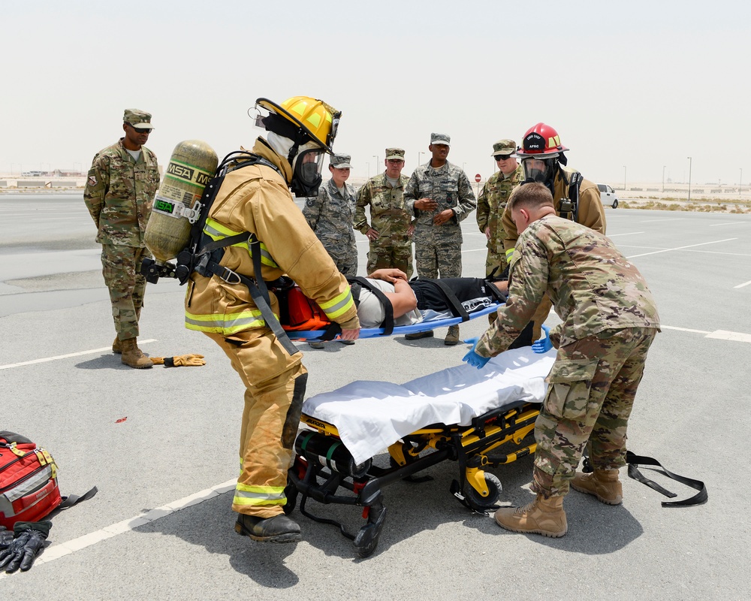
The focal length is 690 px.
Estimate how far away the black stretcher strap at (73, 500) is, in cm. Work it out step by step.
Endpoints: (54, 511), (97, 487)
Physical size ~ 29.5 cm
Apparent size = sqrt((97 - 54)**2 + (511 - 487)**2) = 49 px
Distance = focal length * physical size / apparent size = 690 * 29.5 / 49 = 415.4 cm
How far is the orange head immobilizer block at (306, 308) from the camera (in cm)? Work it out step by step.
Endpoints: (282, 323), (330, 323)
Physical size ~ 27.1 cm
Apparent size = 330 - 282 = 48 px
Distance = focal length * physical size / apparent size = 690 * 27.1 / 48 = 389.6 cm
